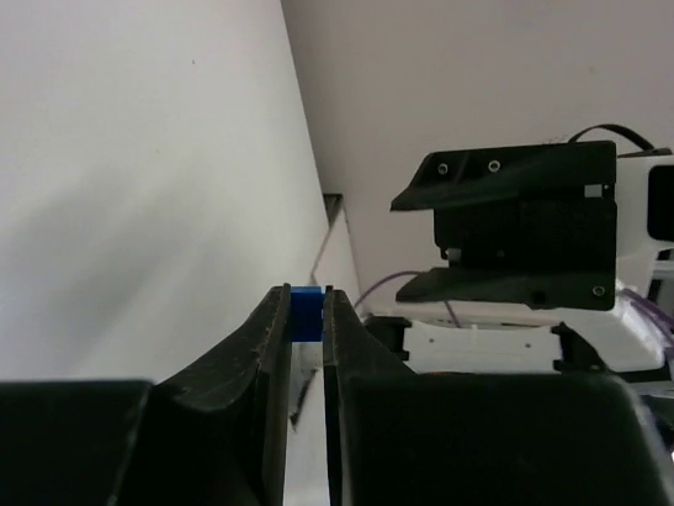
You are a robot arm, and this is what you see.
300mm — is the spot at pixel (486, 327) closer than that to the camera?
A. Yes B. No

B

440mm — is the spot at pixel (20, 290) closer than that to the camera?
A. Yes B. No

A

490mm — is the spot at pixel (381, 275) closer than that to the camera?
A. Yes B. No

B

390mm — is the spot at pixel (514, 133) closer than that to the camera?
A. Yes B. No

B

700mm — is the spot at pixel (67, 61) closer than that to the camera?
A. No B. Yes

B

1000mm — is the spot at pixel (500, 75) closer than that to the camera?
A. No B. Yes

B

